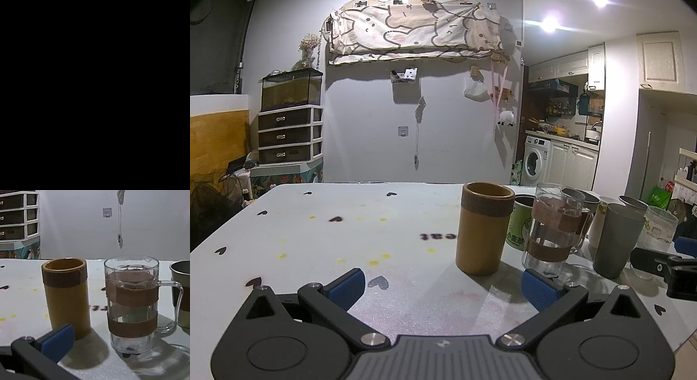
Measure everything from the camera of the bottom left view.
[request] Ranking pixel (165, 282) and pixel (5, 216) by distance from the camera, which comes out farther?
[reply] Pixel (5, 216).
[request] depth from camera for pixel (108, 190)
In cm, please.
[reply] Roughly 123cm.
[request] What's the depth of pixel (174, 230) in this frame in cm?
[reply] Roughly 121cm.
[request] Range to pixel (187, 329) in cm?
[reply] Roughly 35cm.
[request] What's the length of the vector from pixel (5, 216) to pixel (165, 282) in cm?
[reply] Roughly 119cm.
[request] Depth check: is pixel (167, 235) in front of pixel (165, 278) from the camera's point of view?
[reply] No.
